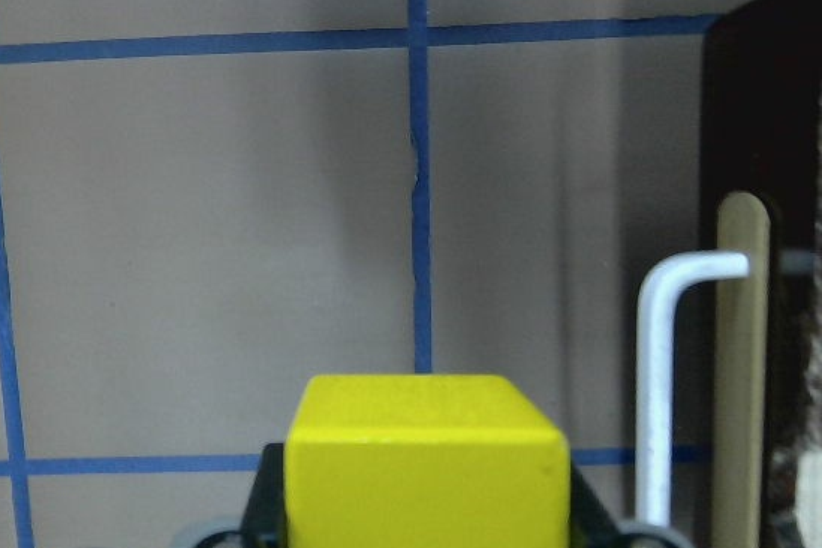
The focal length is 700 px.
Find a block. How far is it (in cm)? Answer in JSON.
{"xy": [427, 482], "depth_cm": 12.6}
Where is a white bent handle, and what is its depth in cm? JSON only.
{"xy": [677, 273], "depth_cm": 24.2}
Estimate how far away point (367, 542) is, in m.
0.127
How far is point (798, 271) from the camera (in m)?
0.227
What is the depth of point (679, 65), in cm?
38.3
